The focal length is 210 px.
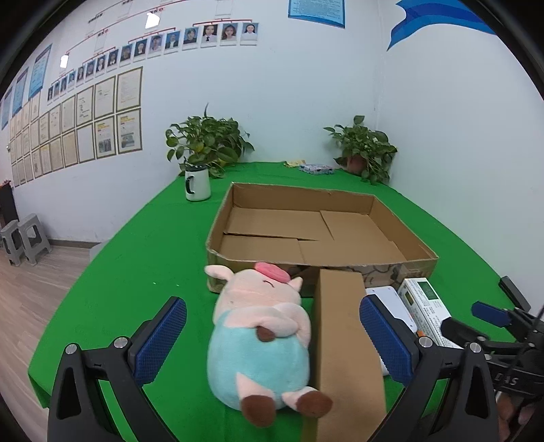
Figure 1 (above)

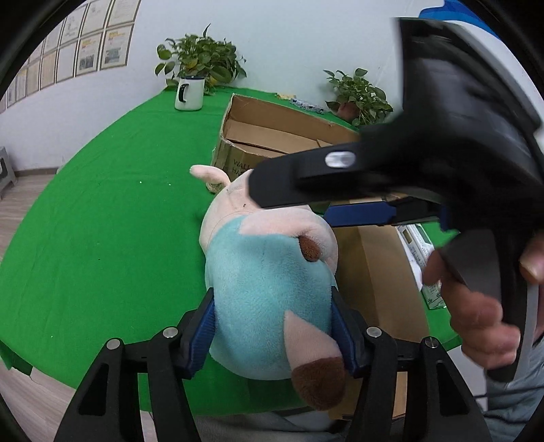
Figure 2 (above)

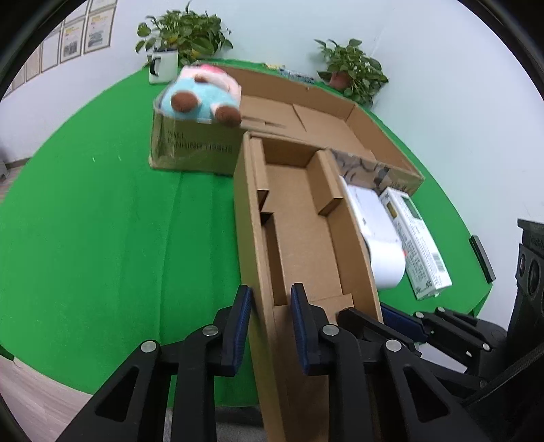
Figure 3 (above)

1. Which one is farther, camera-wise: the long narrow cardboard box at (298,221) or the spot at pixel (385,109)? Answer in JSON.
{"answer": "spot at pixel (385,109)"}
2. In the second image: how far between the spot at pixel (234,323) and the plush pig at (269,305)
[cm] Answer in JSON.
{"answer_cm": 2.1}
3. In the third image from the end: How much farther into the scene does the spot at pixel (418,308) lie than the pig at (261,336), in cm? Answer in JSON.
{"answer_cm": 10.3}
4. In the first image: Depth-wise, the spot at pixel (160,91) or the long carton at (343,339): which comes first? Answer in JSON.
{"answer": "long carton at (343,339)"}
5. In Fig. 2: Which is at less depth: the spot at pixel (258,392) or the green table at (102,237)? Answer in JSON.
{"answer": "spot at pixel (258,392)"}
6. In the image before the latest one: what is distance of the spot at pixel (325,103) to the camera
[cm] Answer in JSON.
{"answer_cm": 110.4}
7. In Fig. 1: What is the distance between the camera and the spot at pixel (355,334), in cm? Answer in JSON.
{"answer_cm": 21.5}
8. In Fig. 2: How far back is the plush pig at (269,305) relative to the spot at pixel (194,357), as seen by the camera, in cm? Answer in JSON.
{"answer_cm": 3.1}
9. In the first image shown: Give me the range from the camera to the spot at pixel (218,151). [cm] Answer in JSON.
{"answer_cm": 123.9}
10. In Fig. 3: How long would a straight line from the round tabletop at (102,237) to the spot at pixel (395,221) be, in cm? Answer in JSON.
{"answer_cm": 41.0}
